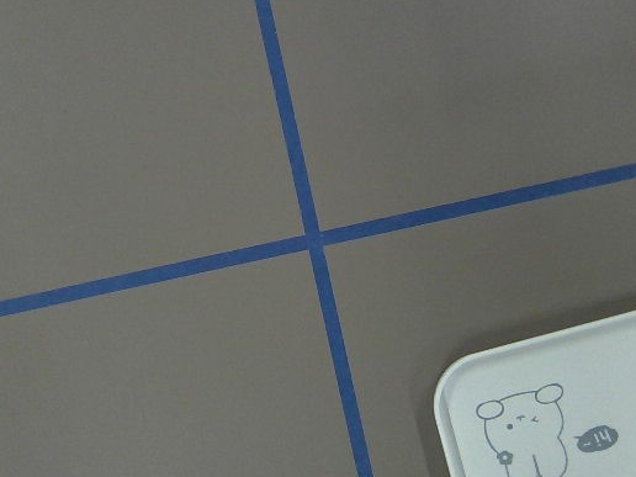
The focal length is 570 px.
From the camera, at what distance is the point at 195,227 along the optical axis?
378 mm

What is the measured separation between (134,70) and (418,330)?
256mm

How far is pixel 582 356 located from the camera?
0.386 meters

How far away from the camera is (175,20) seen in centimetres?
37.9

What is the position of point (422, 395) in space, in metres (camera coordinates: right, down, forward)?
(0.069, 0.104, 0.383)

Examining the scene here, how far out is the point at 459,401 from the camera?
0.380 m

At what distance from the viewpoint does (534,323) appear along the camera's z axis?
387 millimetres

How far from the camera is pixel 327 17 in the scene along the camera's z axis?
0.384 m

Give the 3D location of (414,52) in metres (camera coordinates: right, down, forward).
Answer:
(0.065, -0.125, 0.386)

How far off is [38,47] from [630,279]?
1.394 ft

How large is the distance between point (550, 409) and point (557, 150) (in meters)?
0.173

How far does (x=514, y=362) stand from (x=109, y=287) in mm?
272

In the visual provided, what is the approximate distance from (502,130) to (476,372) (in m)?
0.163

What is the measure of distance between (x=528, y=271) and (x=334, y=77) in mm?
184

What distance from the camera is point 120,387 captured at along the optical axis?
14.75 inches

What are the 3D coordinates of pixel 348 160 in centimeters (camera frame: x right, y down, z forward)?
(2.0, -5.2, 38.4)

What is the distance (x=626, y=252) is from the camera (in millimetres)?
391

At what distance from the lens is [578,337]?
38.6 centimetres
